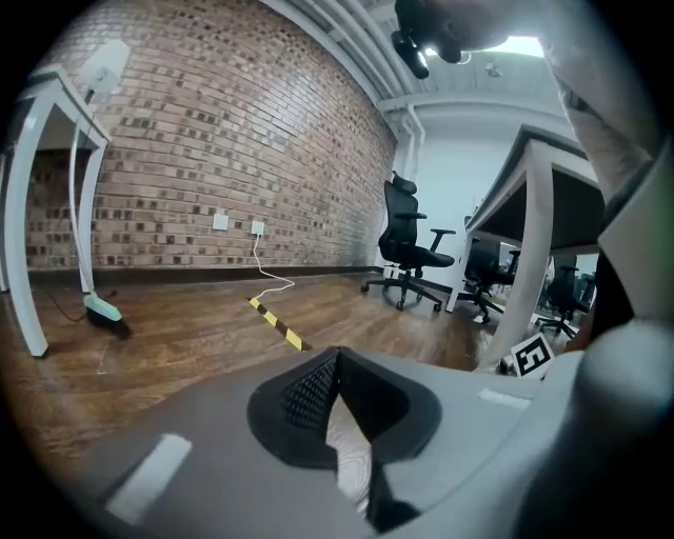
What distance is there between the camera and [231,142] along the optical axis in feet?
2.307

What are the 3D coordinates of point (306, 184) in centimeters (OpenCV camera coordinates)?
(-24.8, -71.1, 122.8)

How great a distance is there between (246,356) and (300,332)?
23.6 cm

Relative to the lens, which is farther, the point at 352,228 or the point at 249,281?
the point at 352,228

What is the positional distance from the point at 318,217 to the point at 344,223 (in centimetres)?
41.2

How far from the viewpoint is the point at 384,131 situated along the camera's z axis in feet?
6.139

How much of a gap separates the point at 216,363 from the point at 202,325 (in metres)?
0.211

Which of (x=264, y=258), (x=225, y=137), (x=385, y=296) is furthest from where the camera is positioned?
(x=385, y=296)

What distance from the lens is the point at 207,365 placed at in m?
0.325

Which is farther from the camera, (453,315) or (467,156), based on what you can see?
(467,156)

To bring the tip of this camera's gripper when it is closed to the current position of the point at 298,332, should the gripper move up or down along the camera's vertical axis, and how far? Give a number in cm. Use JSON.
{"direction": "down", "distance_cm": 19.9}

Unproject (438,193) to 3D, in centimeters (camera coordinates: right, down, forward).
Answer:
(143.5, -107.7, 189.0)

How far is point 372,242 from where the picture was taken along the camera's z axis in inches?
92.75

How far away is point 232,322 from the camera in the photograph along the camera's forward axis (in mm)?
550

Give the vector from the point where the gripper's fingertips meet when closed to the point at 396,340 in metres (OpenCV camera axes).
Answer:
(0.268, 0.276, 0.563)

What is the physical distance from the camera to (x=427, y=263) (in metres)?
1.033

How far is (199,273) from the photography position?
2.558 feet

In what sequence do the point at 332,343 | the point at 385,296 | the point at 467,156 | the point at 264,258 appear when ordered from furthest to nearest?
the point at 467,156
the point at 385,296
the point at 264,258
the point at 332,343

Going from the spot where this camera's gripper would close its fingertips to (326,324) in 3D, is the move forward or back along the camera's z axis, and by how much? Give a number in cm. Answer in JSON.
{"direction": "forward", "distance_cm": 60.0}

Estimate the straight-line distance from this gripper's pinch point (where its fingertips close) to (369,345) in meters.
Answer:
0.567

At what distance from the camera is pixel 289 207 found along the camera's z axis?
3.837 ft

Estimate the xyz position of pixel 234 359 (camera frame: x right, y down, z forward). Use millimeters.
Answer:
(-300, 265, 383)

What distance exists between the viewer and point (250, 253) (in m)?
1.023

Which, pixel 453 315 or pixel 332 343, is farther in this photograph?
pixel 453 315

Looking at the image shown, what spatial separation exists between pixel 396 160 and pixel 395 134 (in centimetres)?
48.1

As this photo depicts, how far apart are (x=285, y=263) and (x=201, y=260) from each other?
0.630 meters

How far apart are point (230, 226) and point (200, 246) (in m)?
0.218
